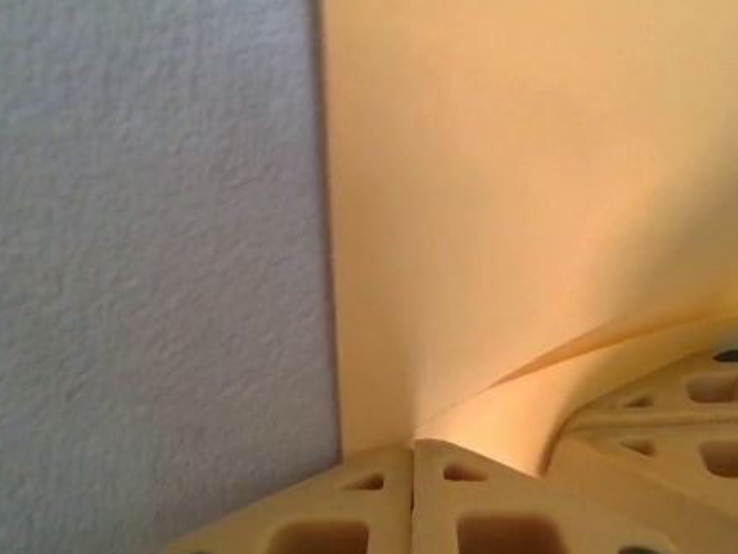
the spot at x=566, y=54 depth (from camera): 7.6 cm
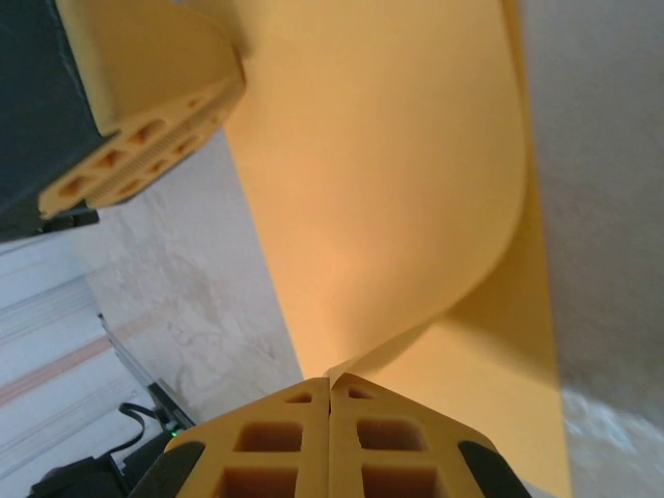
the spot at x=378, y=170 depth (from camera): 9.7 cm
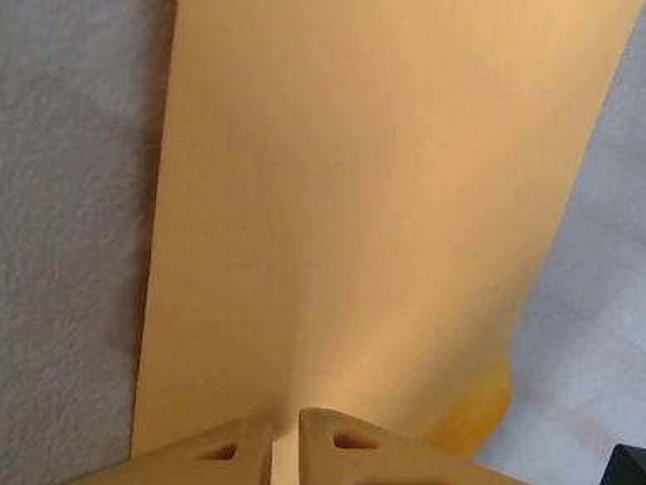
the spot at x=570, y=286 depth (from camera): 16.8 cm
